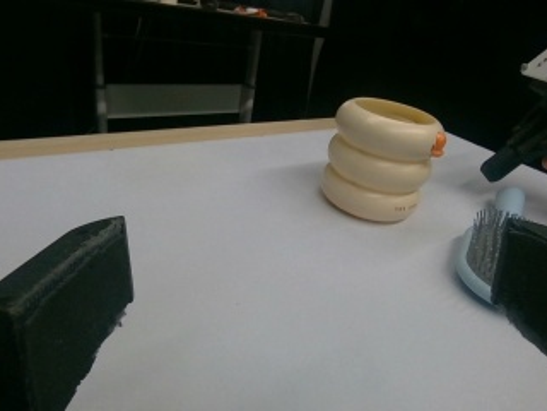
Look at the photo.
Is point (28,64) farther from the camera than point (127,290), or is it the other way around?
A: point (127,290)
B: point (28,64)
B
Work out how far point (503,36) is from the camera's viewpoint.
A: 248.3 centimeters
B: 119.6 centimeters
B
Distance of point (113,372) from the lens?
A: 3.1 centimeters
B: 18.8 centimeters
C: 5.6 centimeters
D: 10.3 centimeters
B
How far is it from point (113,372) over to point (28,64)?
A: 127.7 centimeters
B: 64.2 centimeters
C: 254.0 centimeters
A
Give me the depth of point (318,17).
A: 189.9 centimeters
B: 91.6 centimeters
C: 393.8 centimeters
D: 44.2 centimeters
A
